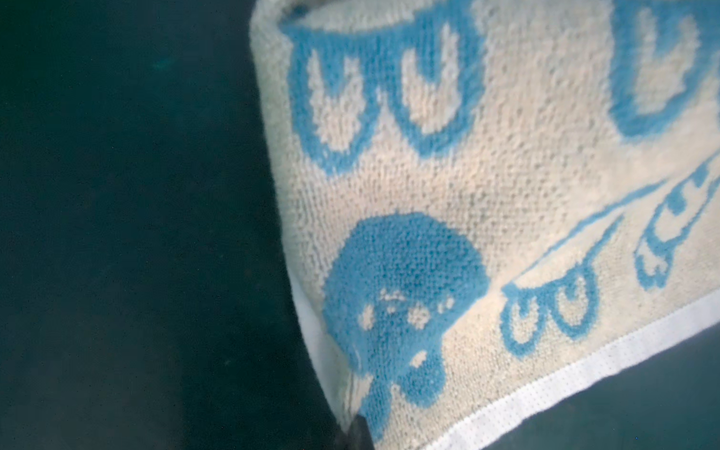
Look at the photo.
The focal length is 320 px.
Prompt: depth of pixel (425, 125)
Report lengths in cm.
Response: Approx. 7.4 cm.

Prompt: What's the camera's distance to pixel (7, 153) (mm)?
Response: Approx. 72 mm.

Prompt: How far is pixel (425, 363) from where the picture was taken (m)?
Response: Approx. 0.096 m.

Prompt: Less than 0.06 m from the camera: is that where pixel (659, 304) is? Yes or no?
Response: No.

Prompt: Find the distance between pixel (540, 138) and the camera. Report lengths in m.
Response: Approx. 0.075 m.

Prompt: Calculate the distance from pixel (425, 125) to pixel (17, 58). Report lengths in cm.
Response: Approx. 9.5 cm.

